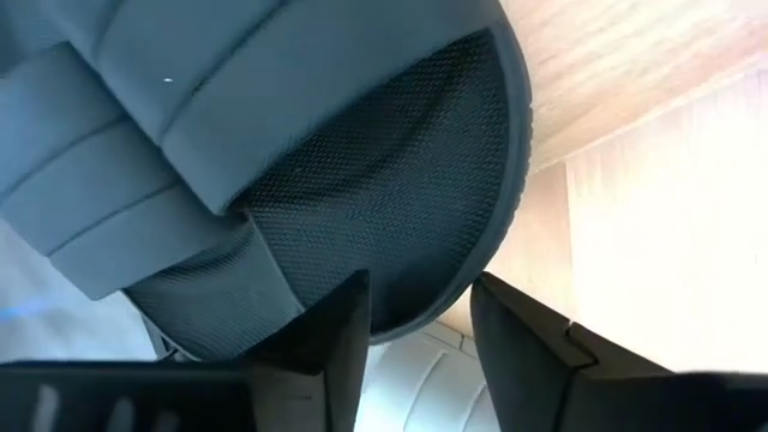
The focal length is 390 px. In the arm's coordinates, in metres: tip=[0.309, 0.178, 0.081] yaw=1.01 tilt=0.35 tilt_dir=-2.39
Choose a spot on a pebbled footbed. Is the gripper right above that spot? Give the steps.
Pebbled footbed: pixel (373, 205)
Spot straight below the gripper: (434, 268)
Offset right in the picture ≈ -0.021 m
Offset up in the picture ≈ 0.019 m
Picture right, in the arm's axes = (cos(yaw), sin(yaw)) = (cos(1.01), sin(1.01)) = (0.532, 0.847)
Picture up, in the arm's axes = (-sin(yaw), cos(yaw)) = (-0.847, 0.532)
Move = offset right · picture right + offset up · picture up = -0.021 · (0.532, 0.847) + 0.019 · (-0.847, 0.532) = (-0.027, -0.008) m
Goal = tip + move = (0.309, 0.178) + (-0.027, -0.008) = (0.282, 0.170) m
Length of the move = √((-0.027)² + (-0.008)²) = 0.028 m
Lined up (within 0.02 m)? 0.028 ≥ 0.02, so no
